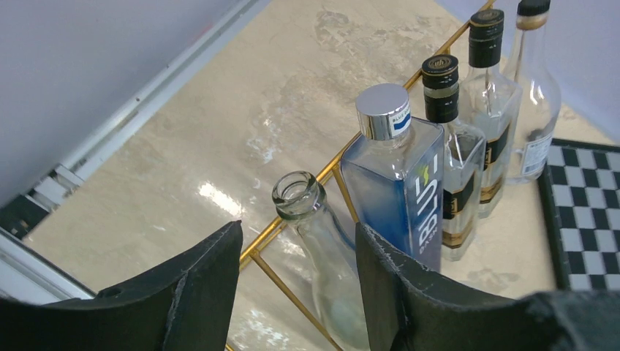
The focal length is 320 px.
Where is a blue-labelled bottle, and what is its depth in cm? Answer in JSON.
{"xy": [392, 160], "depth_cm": 20.9}
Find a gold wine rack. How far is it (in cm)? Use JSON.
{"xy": [330, 171], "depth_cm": 23.0}
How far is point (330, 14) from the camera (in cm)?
52.8
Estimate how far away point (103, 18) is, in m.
0.336
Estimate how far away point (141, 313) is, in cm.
6.1
